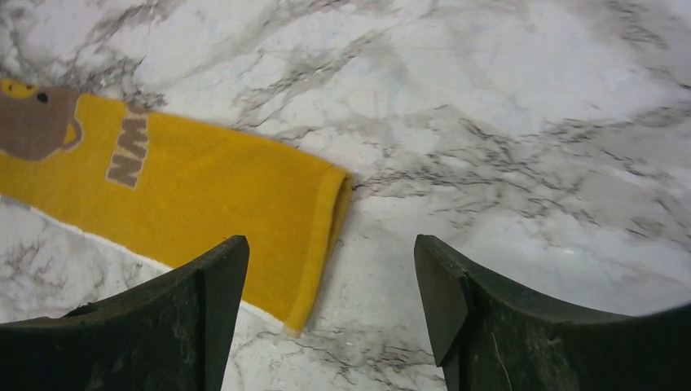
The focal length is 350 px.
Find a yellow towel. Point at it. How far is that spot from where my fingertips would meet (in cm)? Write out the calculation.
Where the fingertips would meet: at (331, 241), depth ≈ 14.9 cm
Yellow towel: at (161, 181), depth ≈ 30.4 cm
Ahead = object depth - fingertip depth = 30.4 - 14.9 = 15.5 cm
Right of the fingertips ≈ -15.4 cm
Down from the fingertips ≈ -3.3 cm
Total distance = √(ahead² + right² + down²) = √(15.5² + (-15.4)² + (-3.3)²) = 22.1 cm
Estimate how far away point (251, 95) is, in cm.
28.5
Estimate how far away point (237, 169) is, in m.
0.278
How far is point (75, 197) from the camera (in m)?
0.338
